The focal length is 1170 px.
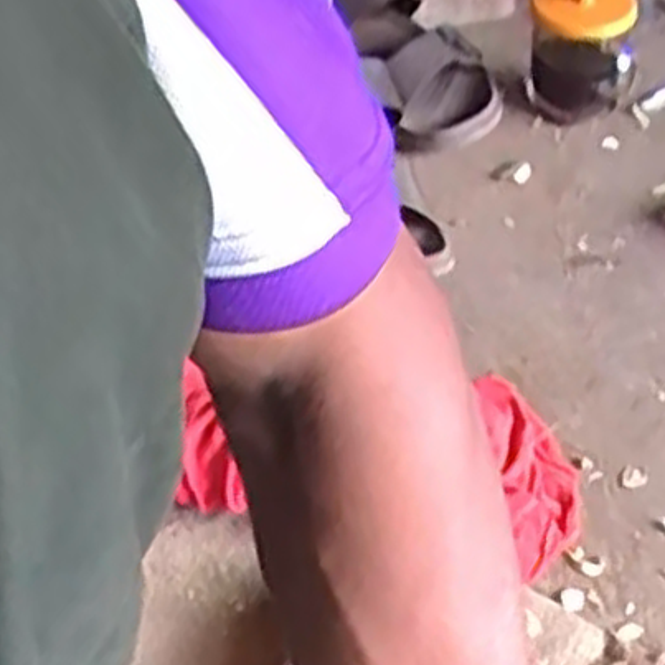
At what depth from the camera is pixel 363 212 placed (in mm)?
253

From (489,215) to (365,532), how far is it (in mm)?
538

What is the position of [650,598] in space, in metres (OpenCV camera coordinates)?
(0.168, 0.140, 0.600)

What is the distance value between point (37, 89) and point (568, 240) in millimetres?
672

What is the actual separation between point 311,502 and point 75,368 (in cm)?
15.9

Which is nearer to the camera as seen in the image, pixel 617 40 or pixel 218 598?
pixel 218 598

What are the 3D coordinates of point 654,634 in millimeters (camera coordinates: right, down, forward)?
(165, 155, 583)

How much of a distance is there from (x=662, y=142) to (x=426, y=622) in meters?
0.63

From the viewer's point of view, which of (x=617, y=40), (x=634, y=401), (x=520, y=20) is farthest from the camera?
(x=520, y=20)

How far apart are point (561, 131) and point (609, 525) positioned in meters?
0.36

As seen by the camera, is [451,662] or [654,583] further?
[654,583]

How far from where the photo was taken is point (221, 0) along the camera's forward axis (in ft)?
0.72

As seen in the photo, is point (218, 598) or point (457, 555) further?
point (218, 598)

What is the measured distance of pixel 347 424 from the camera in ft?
1.00

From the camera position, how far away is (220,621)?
0.60 m

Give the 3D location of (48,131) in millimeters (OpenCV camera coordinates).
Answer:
(-36, -26, 158)

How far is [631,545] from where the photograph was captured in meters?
0.63

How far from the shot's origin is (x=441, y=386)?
0.31 m

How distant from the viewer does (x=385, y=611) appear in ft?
1.05

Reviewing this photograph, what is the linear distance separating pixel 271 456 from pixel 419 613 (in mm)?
60

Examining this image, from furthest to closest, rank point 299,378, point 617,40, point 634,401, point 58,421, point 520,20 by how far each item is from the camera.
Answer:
point 520,20, point 617,40, point 634,401, point 299,378, point 58,421

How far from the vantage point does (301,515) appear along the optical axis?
326 millimetres

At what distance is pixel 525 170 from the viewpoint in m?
0.84
